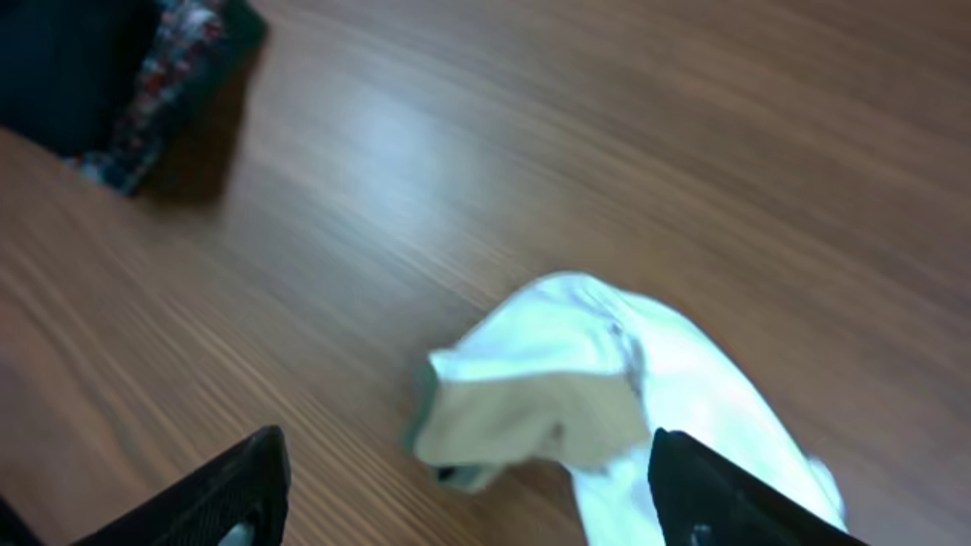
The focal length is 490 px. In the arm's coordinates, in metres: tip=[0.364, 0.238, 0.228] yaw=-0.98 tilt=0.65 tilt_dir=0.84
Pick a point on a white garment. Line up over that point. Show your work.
White garment: at (571, 325)
Spot straight below the gripper: (547, 393)
Offset right in the picture ≈ 0.017 m
Offset up in the picture ≈ 0.043 m
Picture right, in the arm's axes = (cos(yaw), sin(yaw)) = (cos(-0.98), sin(-0.98)) = (0.557, -0.830)
Picture up, in the arm's axes = (-sin(yaw), cos(yaw)) = (0.830, 0.557)
Move = offset right · picture right + offset up · picture up = 0.017 · (0.557, -0.830) + 0.043 · (0.830, 0.557) = (0.045, 0.010) m
New position = tip + move = (0.364, 0.238) + (0.045, 0.010) = (0.409, 0.248) m
Length of the move = √(0.045² + 0.010²) = 0.046 m
Lined up before moving (within 0.02 m)? 0.046 ≥ 0.02, so no
